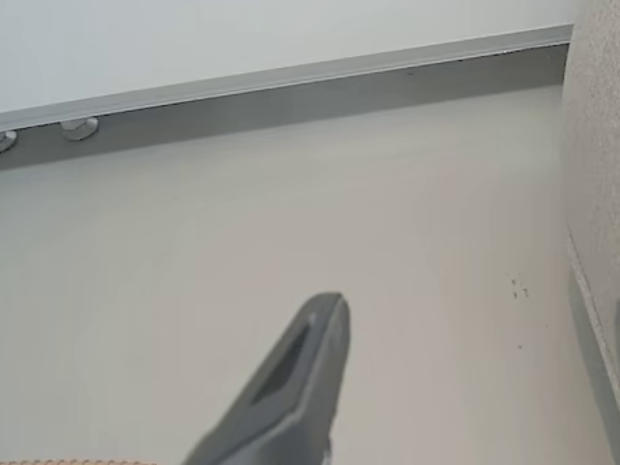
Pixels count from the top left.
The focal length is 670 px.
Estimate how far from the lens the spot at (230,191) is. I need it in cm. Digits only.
68.4
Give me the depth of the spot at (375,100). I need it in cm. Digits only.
72.3
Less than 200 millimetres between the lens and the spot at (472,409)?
no
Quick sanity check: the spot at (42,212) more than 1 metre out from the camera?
no
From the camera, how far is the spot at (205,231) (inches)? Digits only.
25.8
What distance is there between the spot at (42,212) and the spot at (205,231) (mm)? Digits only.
184
